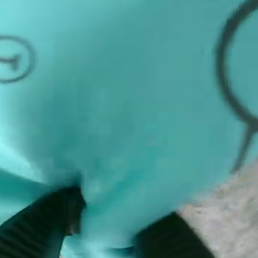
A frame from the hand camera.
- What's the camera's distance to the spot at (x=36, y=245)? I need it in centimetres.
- Approx. 9.2 centimetres
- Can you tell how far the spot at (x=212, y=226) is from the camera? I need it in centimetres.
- Approx. 13.6 centimetres
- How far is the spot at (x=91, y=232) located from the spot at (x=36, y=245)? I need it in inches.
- Approx. 1.2 inches
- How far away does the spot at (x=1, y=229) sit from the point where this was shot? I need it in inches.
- Approx. 3.7 inches
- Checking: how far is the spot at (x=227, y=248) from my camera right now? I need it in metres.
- Approx. 0.150 metres
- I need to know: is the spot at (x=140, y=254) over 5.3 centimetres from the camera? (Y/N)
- Y
